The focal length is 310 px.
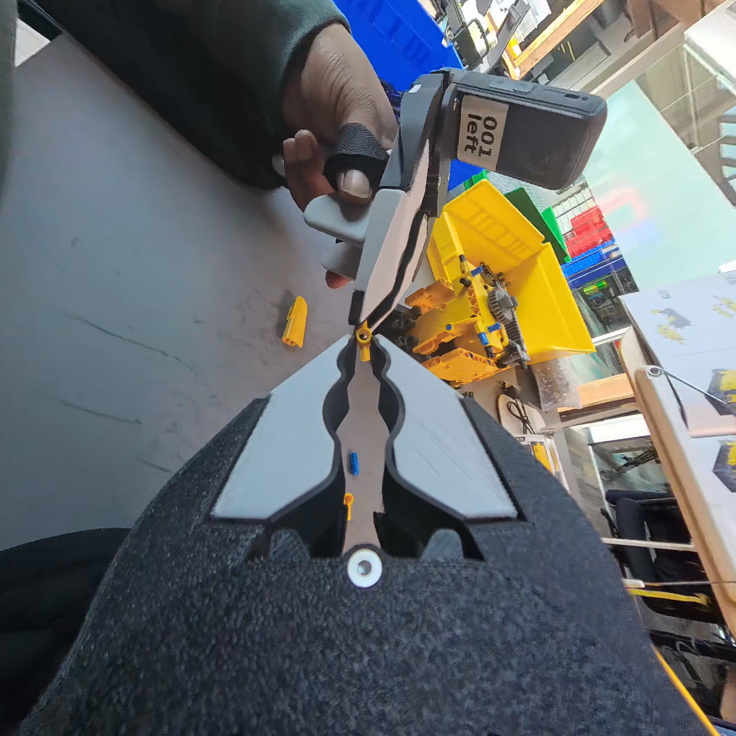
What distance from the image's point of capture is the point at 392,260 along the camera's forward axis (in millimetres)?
150

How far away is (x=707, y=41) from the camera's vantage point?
3630 millimetres

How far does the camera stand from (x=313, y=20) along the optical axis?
0.590 feet

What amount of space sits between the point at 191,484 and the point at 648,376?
0.422 metres

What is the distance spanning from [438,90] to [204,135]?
0.160 metres

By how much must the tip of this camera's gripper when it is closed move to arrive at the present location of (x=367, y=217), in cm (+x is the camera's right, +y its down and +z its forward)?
(0.0, -6.3, 0.5)

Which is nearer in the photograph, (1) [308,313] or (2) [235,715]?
(2) [235,715]

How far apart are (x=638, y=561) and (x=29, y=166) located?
8.196ft

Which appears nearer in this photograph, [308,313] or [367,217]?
[367,217]

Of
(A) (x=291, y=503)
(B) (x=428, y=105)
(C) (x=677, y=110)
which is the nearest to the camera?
(A) (x=291, y=503)

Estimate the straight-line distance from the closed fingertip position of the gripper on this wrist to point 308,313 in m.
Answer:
0.103

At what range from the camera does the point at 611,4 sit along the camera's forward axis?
4845mm

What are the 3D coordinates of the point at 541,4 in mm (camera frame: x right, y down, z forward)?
(2055, -4302, 3658)

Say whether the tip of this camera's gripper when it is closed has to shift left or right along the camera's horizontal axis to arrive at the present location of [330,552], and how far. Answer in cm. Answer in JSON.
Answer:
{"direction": "left", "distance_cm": 2.2}

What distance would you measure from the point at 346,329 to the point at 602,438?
13.550 ft

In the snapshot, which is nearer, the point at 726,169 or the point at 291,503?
the point at 291,503

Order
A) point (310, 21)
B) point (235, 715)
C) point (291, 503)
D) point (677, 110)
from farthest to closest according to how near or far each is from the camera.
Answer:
point (677, 110) > point (310, 21) > point (291, 503) > point (235, 715)

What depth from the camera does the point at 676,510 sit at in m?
1.809

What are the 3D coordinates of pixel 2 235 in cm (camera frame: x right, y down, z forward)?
(-15.7, -5.7, 13.2)

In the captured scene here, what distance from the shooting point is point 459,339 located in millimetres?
273

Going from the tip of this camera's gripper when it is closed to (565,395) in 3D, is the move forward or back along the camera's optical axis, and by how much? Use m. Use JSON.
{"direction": "forward", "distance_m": 0.403}

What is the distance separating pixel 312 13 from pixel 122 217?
0.161 m

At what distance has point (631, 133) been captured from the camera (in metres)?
4.230

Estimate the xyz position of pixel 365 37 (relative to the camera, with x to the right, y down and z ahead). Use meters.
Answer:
(-0.003, -0.460, 0.430)

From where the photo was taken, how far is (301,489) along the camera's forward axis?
2.69 inches

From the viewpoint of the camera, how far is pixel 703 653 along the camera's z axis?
1161 mm

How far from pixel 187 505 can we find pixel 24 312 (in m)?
0.134
